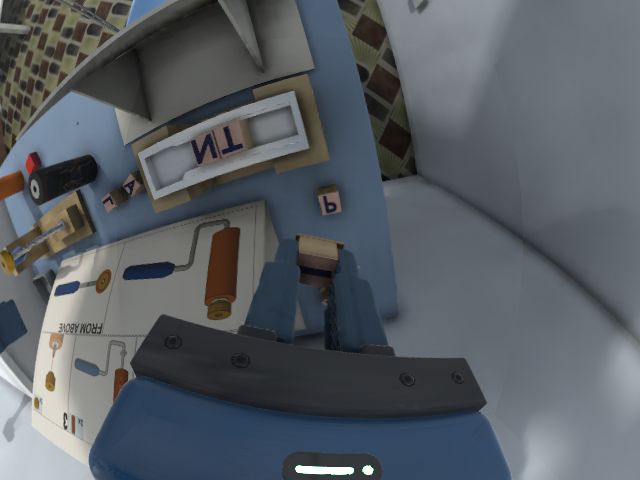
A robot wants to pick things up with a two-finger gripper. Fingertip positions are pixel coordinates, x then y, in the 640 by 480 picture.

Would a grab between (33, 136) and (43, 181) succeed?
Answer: No

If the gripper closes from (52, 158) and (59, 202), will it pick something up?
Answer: Yes

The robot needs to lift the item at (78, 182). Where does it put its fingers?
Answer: [[48, 157], [59, 205]]

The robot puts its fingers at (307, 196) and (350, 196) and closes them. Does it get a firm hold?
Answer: Yes

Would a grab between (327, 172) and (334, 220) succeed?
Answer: Yes

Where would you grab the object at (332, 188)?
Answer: [[309, 200], [348, 193]]

